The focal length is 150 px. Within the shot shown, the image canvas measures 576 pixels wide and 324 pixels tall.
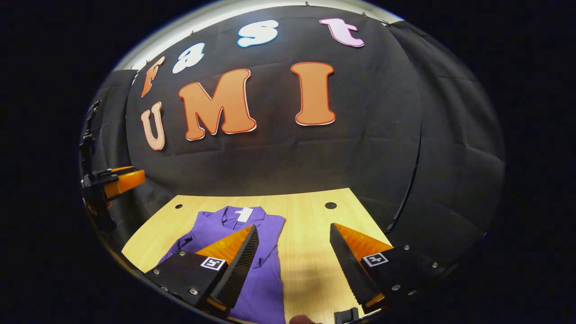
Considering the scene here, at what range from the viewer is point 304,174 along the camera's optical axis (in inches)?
25.71

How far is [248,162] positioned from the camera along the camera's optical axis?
2.007 ft

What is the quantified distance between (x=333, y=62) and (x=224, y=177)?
0.75 meters

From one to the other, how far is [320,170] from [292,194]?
0.20m

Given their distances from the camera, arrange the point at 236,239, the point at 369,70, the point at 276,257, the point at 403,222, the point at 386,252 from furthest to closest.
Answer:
the point at 403,222, the point at 369,70, the point at 276,257, the point at 236,239, the point at 386,252

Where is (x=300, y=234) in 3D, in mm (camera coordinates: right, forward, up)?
(37, 423, -253)

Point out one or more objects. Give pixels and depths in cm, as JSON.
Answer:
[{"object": "white tag", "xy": [245, 213], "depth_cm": 55.3}, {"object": "black booth wall", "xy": [359, 157], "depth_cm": 60.3}, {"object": "pale wooden table", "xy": [306, 211], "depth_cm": 55.5}, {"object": "garment", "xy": [269, 236], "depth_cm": 41.4}]

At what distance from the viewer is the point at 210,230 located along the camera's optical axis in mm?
419

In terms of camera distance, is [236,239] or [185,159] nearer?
[236,239]

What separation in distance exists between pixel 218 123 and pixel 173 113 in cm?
27.6

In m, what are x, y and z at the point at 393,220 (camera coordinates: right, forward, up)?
(0.647, 0.655, -0.379)

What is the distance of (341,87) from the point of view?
1.471 ft

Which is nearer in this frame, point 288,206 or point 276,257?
point 276,257

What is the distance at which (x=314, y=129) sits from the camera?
1.772 ft

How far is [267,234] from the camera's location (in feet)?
1.38

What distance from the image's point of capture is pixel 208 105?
46.8 cm

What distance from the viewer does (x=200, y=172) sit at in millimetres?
635

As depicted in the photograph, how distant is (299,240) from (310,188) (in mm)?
338
